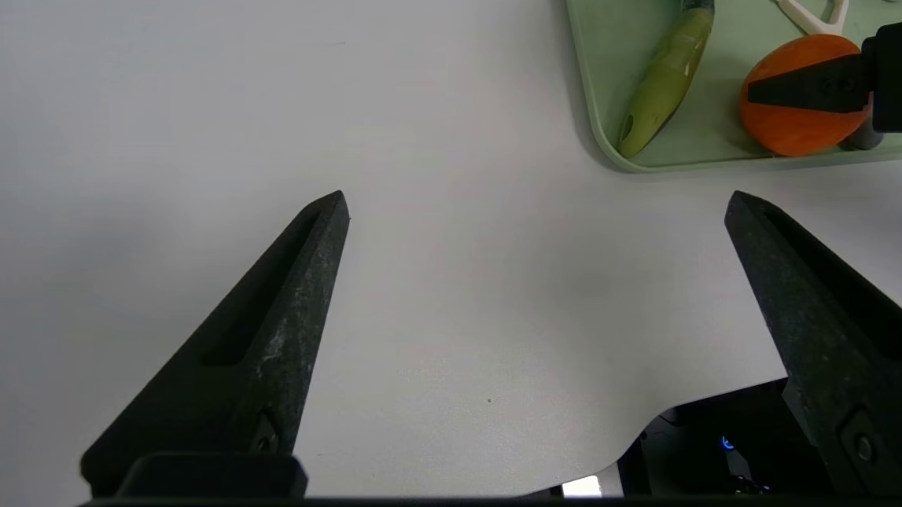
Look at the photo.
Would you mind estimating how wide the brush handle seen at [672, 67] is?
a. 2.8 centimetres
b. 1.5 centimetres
a
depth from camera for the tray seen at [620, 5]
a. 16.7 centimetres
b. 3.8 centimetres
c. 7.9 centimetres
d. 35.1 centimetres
d
